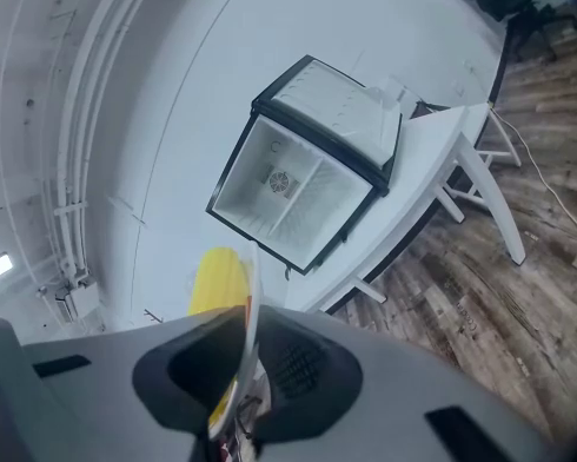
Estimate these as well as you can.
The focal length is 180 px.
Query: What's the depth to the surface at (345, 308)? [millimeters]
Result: 1461 mm.
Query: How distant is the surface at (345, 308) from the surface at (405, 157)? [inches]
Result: 50.8 in.
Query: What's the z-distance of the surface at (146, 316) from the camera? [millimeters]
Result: 2073 mm.
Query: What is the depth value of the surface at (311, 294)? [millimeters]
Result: 615 mm.
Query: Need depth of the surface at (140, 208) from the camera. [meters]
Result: 1.437 m.
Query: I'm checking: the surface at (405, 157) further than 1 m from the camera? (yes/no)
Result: No.
